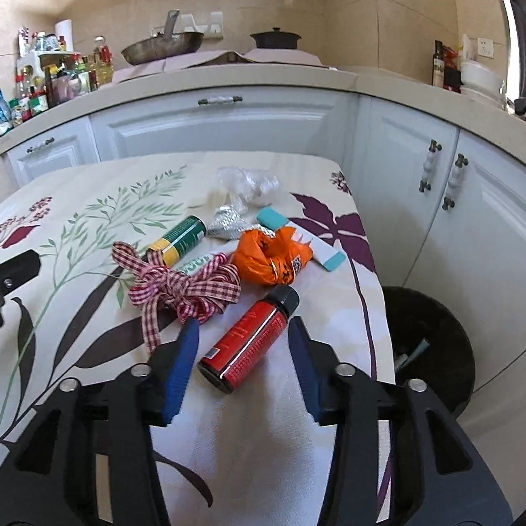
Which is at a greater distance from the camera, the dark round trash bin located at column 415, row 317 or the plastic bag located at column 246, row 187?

dark round trash bin

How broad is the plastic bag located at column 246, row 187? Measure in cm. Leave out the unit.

5.5

